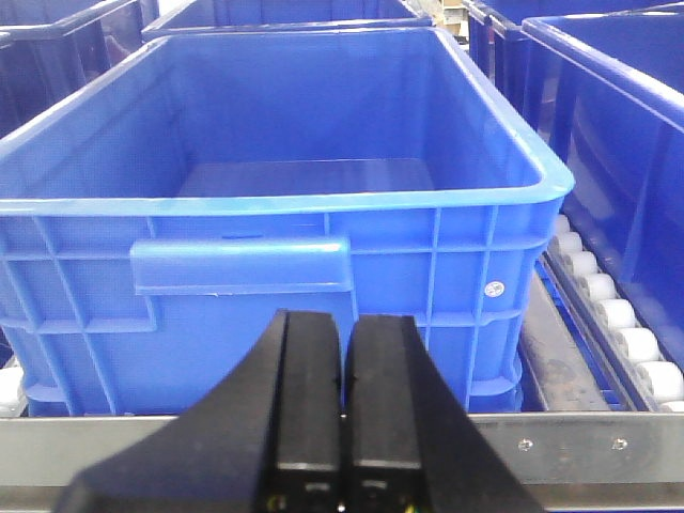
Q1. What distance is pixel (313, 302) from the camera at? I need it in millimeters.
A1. 263

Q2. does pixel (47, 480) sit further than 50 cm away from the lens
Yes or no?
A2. No

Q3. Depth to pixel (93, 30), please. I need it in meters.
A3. 0.765

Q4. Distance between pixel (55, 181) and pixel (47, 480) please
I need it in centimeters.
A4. 19.0

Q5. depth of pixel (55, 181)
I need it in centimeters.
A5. 35.1

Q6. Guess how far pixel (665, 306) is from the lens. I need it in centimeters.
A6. 37.3

